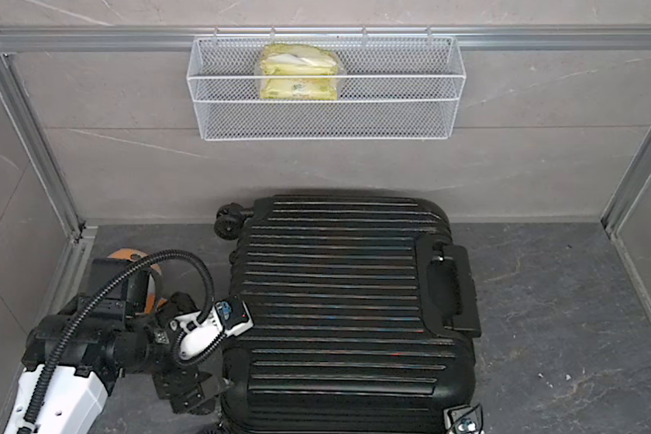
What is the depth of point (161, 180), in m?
1.201
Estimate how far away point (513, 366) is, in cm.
101.4
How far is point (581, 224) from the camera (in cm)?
123.0
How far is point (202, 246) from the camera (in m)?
1.190
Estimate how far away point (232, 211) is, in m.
0.991
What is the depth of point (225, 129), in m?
0.978
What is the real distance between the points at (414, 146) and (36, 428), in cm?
86.2
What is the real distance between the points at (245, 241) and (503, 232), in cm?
60.5
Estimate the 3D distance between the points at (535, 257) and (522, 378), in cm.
29.8
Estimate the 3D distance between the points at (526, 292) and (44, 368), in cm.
90.6
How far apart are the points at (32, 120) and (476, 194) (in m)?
0.885
